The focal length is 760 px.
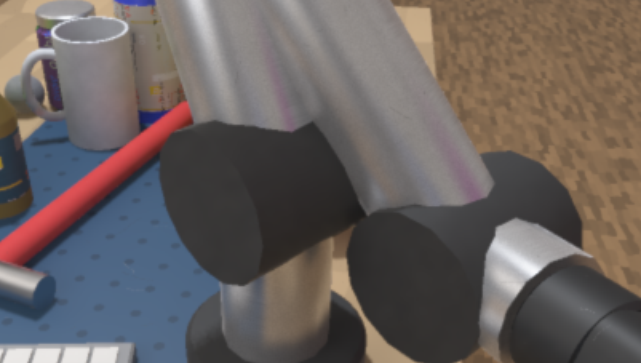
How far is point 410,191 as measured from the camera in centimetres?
39.5

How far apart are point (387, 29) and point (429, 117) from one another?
4.9 centimetres

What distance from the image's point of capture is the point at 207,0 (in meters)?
0.384

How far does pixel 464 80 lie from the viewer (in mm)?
2673

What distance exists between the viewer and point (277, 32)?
1.278ft

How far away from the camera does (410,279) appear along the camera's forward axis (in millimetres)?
401

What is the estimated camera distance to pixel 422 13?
45.41 inches

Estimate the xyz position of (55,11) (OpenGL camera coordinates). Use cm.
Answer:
(-27.7, 17.7, -79.5)

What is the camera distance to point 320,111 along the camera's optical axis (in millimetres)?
399

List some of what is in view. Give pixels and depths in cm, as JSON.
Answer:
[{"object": "mug", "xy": [90, 82], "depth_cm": 73.1}]

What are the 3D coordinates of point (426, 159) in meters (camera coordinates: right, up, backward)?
(0.054, 0.011, -0.392)

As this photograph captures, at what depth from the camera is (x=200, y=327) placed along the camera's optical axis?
49.7 centimetres
